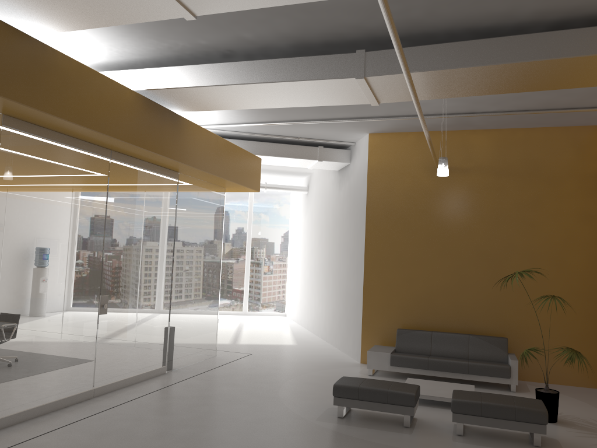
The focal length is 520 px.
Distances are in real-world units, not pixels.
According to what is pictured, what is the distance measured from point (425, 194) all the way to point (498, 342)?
294 cm

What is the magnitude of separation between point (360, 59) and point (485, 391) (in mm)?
5516

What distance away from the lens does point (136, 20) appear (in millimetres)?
4920

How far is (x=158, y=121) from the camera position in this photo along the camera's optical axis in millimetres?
7175

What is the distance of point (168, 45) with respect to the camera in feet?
21.1

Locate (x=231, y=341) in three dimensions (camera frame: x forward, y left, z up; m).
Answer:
(11.87, 1.53, -2.70)

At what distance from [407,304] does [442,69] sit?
528 cm

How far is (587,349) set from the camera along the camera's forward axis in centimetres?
877

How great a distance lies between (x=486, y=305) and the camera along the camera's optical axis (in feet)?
30.6

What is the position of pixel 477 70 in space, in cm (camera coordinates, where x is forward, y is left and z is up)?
(558, -194, 166)

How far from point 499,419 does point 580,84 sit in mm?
3912

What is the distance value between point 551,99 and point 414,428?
521 cm

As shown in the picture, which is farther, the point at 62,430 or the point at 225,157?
the point at 225,157

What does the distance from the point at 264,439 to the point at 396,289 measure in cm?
501

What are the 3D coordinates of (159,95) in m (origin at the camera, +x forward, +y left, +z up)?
(6.98, 1.88, 1.73)

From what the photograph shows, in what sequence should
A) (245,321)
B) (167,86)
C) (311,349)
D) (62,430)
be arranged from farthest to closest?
(245,321), (311,349), (167,86), (62,430)

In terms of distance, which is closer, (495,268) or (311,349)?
(495,268)

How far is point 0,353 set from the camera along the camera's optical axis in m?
5.42

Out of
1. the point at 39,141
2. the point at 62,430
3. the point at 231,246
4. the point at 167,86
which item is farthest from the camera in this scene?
the point at 231,246

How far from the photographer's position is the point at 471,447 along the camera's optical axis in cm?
554

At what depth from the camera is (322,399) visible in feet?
23.6

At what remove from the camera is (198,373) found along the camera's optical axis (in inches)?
334

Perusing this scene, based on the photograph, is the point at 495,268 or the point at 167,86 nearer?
the point at 167,86
